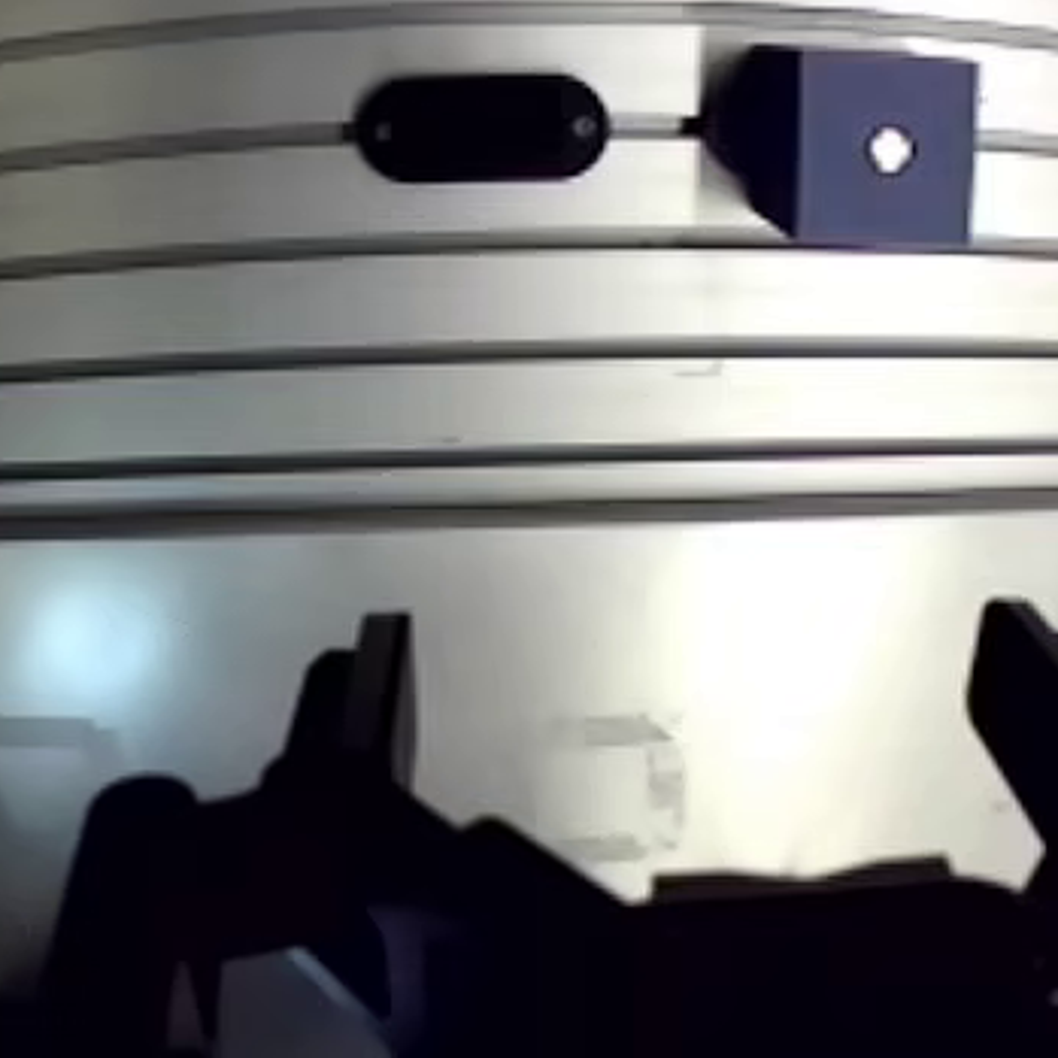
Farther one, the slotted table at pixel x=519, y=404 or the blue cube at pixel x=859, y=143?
The slotted table.
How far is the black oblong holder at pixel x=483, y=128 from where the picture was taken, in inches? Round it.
18 inches.
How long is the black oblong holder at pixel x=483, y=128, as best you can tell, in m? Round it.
0.11 meters.
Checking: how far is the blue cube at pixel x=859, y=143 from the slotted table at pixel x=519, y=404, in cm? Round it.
19 centimeters.
